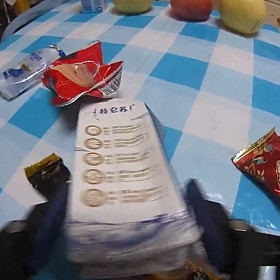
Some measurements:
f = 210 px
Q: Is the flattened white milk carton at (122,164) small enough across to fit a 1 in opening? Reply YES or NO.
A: NO
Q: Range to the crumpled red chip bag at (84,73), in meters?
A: 0.177 m
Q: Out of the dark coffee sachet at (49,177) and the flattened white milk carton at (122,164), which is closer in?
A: The flattened white milk carton
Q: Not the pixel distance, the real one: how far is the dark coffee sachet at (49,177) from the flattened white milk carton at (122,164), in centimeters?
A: 6.7 cm
